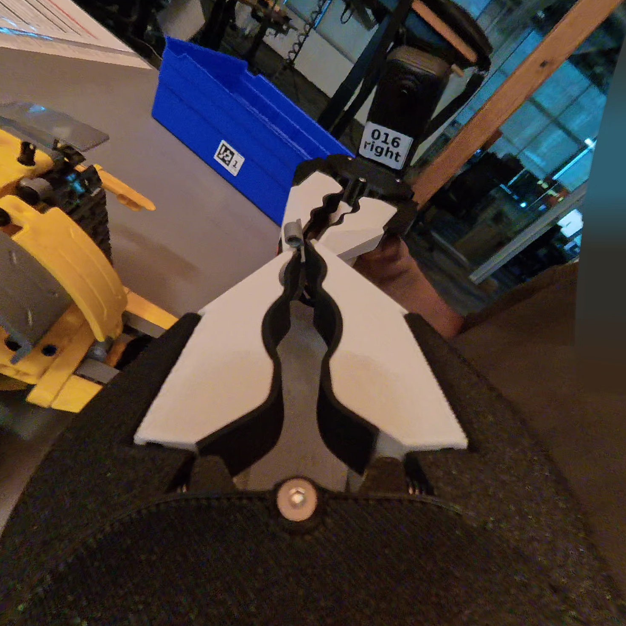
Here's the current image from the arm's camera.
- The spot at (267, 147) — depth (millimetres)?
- Approximately 418 mm.
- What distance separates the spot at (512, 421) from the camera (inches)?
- Estimated at 3 in.
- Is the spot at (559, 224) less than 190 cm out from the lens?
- No.
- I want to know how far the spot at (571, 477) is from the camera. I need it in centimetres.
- Roughly 20 cm.
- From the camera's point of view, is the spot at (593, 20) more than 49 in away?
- Yes.
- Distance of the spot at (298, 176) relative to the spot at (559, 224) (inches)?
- 190 in
